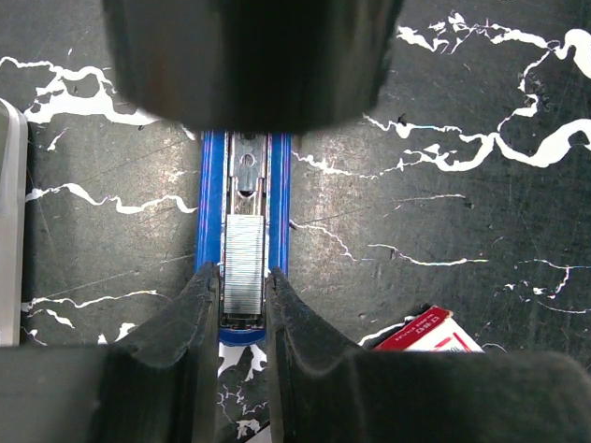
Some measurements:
The distance between the lens and pixel [462, 41] is 7.2 inches.
The distance between the lens and pixel [207, 220] is 5.9 inches.
The distance between the lens and pixel [468, 63] is 7.3 inches.
The distance between the lens and pixel [482, 409] is 1.3 inches.
The distance between the lens and pixel [165, 263] is 6.2 inches.
